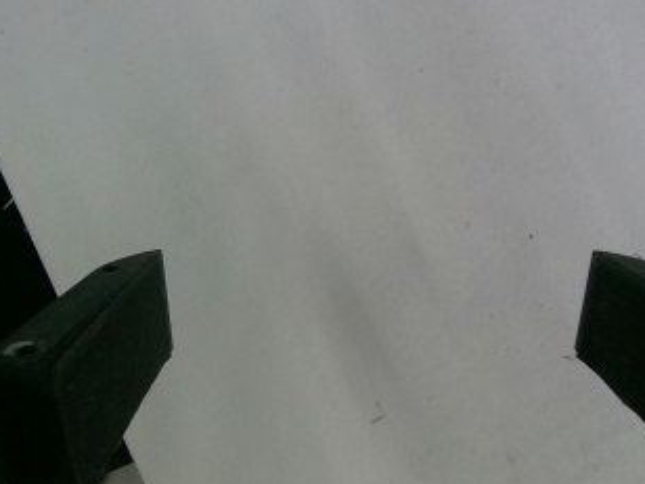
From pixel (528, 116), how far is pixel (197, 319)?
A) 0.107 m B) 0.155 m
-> B
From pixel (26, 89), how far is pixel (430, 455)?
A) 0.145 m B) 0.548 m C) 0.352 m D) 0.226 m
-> D
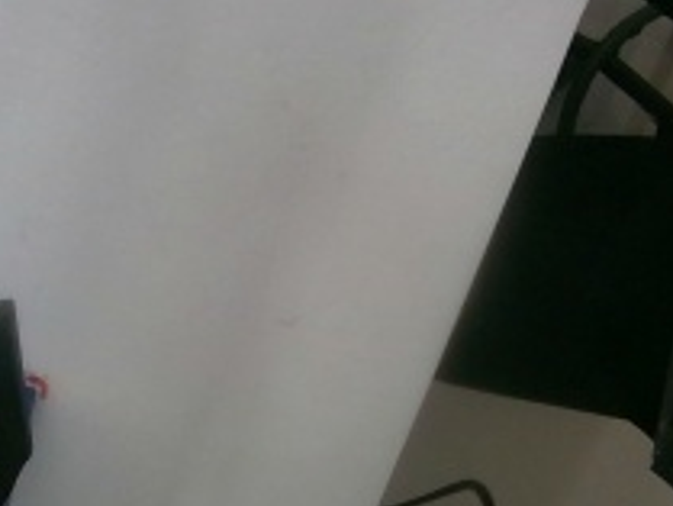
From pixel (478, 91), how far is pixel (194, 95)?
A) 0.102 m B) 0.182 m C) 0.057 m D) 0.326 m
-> A
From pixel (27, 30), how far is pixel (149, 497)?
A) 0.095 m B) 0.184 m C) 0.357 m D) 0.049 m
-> B
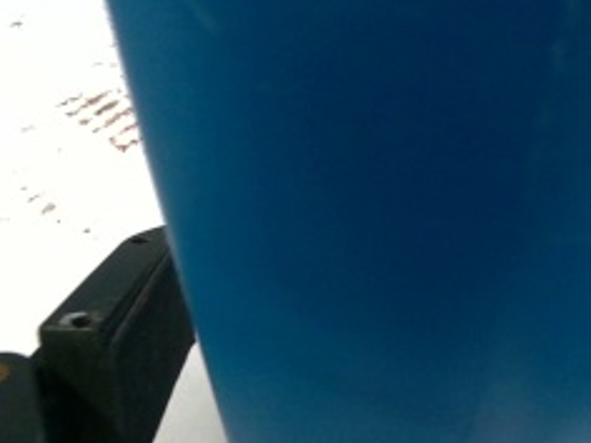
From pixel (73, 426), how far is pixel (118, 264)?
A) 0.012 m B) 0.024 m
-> B
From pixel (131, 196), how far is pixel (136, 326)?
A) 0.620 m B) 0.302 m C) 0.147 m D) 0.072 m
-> C
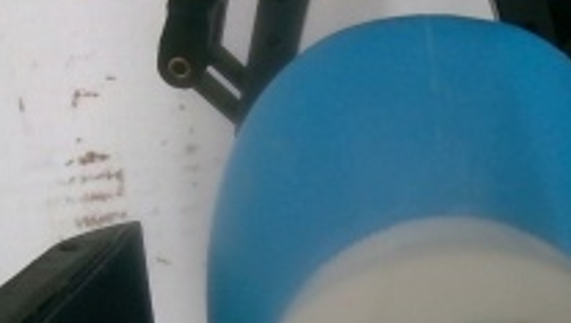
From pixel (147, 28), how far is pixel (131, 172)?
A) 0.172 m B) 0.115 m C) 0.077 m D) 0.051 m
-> C
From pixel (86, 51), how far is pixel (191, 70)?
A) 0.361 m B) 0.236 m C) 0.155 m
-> B
